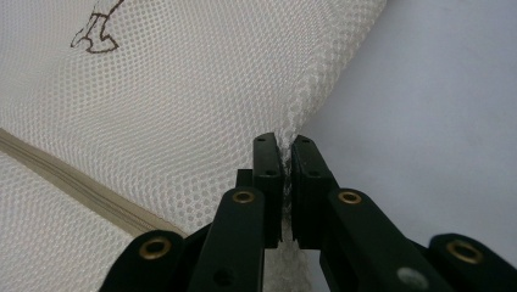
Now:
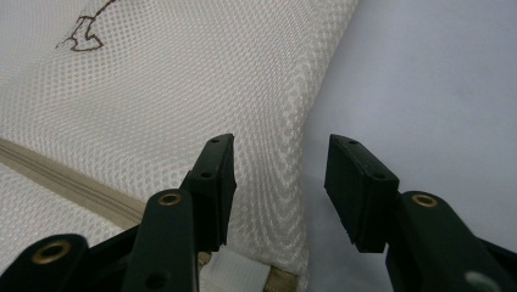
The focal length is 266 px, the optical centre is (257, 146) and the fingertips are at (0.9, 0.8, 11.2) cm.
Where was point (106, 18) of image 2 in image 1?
[120, 17]
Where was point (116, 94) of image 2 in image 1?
[132, 100]
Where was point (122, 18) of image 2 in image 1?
[136, 17]
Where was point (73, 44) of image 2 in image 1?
[89, 45]
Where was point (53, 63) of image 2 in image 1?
[70, 66]
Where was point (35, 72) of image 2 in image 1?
[54, 75]
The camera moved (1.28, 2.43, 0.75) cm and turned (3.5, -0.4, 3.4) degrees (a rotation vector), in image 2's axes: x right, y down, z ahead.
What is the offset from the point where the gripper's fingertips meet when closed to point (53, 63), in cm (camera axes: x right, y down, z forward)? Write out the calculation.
Match in image 1: (70, 66)
Lens distortion: small
Without the rotation = (70, 66) rotated by (-3.5, 0.4, -3.4) degrees = (72, 95)
Parallax in y = 95 - 63 = 32 px
Pixels from centre = 95 - 146 = -51 px
Depth = (focal length * move down - pixels from centre * move ahead) / parallax = (266 * 2.43 - (-51) * 0.75) / 32 = (646.38 - (-38.25)) / 32 = 684.63 / 32 = 21.4 cm
Right of the camera: about -16.7 cm
Down from the camera: about -6.8 cm
From the fingertips = (right, down, depth) - fingertips = (-16.7, -6.8, 21.4) - (0.9, 0.8, 11.2) = (-17.6, -7.6, 10.2) cm
Is that point where the fingertips would close? no
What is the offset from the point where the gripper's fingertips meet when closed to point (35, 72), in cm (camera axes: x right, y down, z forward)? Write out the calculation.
Match in image 1: (54, 75)
Lens distortion: small
Without the rotation = (54, 75) rotated by (-3.5, 0.4, -3.4) degrees = (56, 104)
Parallax in y = 104 - 72 = 32 px
Pixels from centre = 104 - 146 = -42 px
Depth = (focal length * move down - pixels from centre * move ahead) / parallax = (266 * 2.43 - (-42) * 0.75) / 32 = (646.38 - (-31.5)) / 32 = 677.88 / 32 = 21.2 cm
Right of the camera: about -17.9 cm
Down from the camera: about -6.0 cm
From the fingertips = (right, down, depth) - fingertips = (-17.9, -6.0, 21.2) - (0.9, 0.8, 11.2) = (-18.8, -6.8, 10.0) cm
Is that point where the fingertips would close? no
